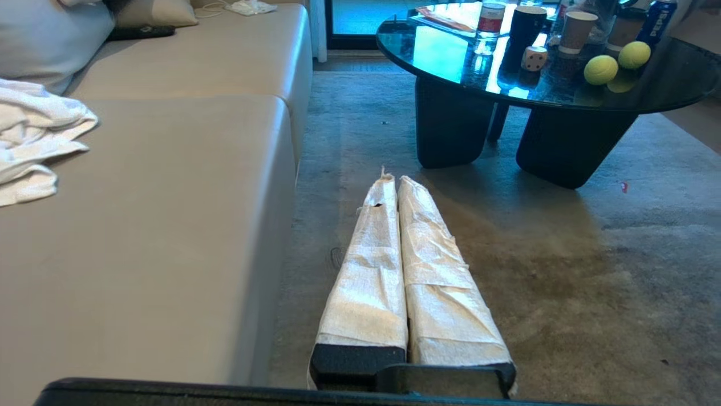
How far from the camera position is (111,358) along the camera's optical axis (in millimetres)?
353

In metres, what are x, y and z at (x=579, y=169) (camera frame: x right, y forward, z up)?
(0.723, 1.206, 0.111)

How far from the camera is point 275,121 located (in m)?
0.746

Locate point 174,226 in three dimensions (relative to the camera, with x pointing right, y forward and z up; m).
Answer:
(-0.248, 0.488, -0.032)

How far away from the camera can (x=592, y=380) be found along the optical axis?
2.529 feet

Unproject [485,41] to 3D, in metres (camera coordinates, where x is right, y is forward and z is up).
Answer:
(0.336, 0.988, 0.432)

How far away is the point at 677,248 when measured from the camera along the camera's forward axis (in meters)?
1.066

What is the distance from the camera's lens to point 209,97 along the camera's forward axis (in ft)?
2.614

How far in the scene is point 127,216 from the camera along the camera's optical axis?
1.629 feet

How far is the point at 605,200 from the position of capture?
4.012ft

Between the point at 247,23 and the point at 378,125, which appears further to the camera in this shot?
the point at 378,125

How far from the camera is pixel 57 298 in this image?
1.303ft

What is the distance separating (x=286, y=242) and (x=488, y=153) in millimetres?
960

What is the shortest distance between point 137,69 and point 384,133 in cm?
89.3

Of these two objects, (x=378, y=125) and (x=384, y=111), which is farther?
(x=384, y=111)

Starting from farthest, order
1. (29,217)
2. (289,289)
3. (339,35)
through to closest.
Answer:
(339,35) → (289,289) → (29,217)

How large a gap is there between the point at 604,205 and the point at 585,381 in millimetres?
654

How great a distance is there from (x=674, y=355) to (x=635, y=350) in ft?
0.276

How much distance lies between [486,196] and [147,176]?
1.004 meters

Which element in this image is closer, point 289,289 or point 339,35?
point 289,289

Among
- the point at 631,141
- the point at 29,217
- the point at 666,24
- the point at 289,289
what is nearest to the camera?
the point at 29,217

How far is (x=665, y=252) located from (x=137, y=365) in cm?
130.1

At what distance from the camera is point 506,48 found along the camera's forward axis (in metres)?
1.045
